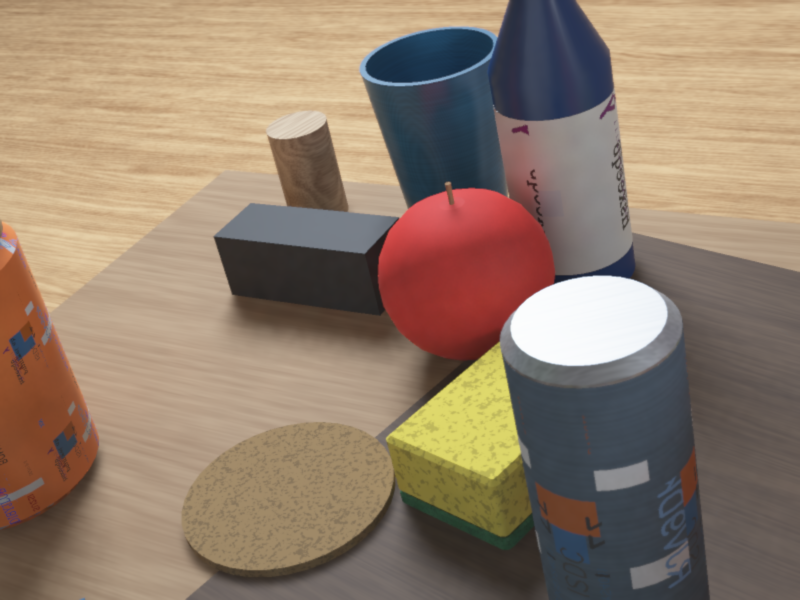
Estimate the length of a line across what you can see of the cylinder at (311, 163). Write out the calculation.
Physical span: about 3.4 cm
Edge pixels: (278, 172), (336, 158)
Span in the image = sqrt((336 - 278)^2 + (172 - 158)^2) = 60 px
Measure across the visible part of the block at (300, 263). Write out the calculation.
Physical span: about 5.1 cm
Edge pixels: (295, 303), (308, 208)
Span in the image = sqrt((308 - 295)^2 + (303 - 208)^2) = 96 px
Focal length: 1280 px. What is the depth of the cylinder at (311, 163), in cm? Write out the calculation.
Distance = focal length * physical span / span in the image = 1280 * 3.4 / 60 = 72.5 cm
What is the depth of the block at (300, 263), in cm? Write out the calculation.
Distance = focal length * physical span / span in the image = 1280 * 5.1 / 96 = 68.0 cm
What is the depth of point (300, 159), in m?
0.719
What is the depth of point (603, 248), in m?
0.611
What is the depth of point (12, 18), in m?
3.549
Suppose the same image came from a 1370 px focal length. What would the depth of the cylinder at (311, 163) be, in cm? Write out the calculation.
Distance = focal length * physical span / span in the image = 1370 * 3.4 / 60 = 77.6 cm
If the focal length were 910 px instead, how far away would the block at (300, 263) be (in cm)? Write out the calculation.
Distance = focal length * physical span / span in the image = 910 * 5.1 / 96 = 48.3 cm
